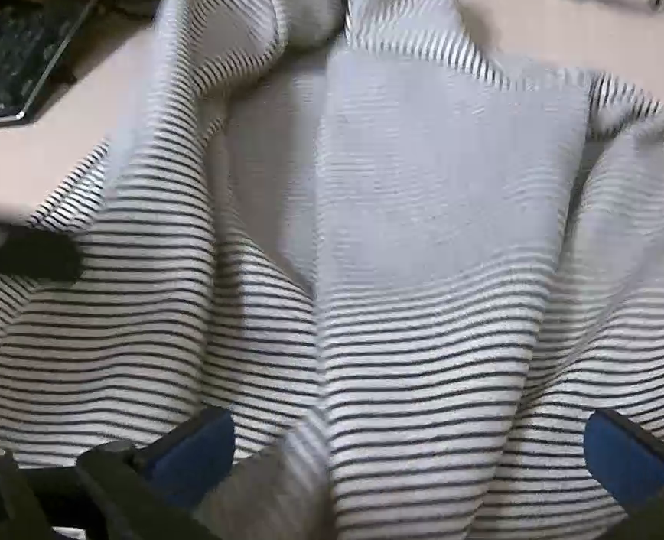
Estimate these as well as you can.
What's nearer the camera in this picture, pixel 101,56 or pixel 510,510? Pixel 510,510.
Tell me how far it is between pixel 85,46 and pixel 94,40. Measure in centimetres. 1.2 centimetres.
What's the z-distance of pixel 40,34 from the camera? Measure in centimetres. 39.1 centimetres.
